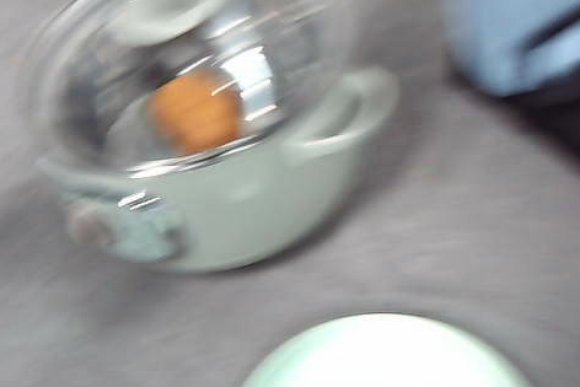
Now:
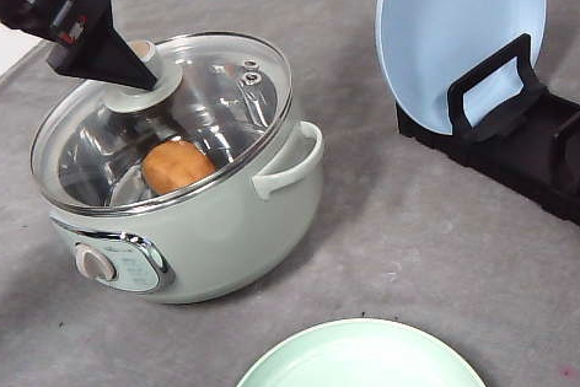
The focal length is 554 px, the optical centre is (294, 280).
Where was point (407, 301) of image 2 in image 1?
[448, 293]
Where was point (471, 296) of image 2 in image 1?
[523, 294]
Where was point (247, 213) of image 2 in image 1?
[275, 181]
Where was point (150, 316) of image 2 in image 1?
[151, 282]
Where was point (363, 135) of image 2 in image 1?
[404, 82]
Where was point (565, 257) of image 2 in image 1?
out of view
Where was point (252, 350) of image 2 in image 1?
[267, 335]
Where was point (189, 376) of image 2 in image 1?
[195, 359]
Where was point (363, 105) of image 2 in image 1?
[406, 43]
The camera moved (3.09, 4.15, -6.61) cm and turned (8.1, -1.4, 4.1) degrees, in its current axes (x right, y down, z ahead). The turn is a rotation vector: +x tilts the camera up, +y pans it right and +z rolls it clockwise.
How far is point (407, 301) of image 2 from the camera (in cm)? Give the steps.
Same point in image 1: (448, 293)
Lens distortion: small
Without the rotation = (448, 293) rotated by (-8.1, 1.4, -4.1) degrees = (468, 361)
Parallax in x = 468 − 407 = 61 px
Pixels from centre = 468 − 294 = 174 px
Depth = (focal length × move right − pixels from centre × move ahead) ÷ parallax = (554 × 3.09 − 174 × (-6.61)) ÷ 61 = (1711.86 − (-1150.14)) ÷ 61 = 2862 ÷ 61 = 46.9 cm
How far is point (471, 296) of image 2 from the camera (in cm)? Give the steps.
Same point in image 1: (523, 294)
Lens distortion: small
Without the rotation = (523, 294) rotated by (-8.1, 1.4, -4.1) degrees = (545, 356)
Parallax in x = 545 − 471 = 74 px
Pixels from centre = 545 − 294 = 251 px
Depth = (focal length × move right − pixels from centre × move ahead) ÷ parallax = (554 × 3.09 − 251 × (-6.61)) ÷ 74 = (1711.86 − (-1659.11)) ÷ 74 = 3370.97 ÷ 74 = 45.6 cm
